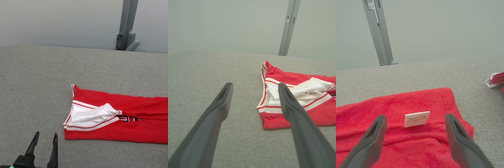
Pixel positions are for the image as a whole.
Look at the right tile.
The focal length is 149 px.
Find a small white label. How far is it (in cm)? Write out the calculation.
Location: (417, 119)
Edge pixels: (404, 121), (428, 117)
Apparent size = sqrt((428 - 404)^2 + (121 - 117)^2) = 24 px
Real size: about 3.0 cm
Depth = focal length * real size / apparent size = 149 * 3.0 / 24 = 18.6 cm
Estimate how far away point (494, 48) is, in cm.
68.0
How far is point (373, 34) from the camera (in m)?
0.650
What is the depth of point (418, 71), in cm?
35.1
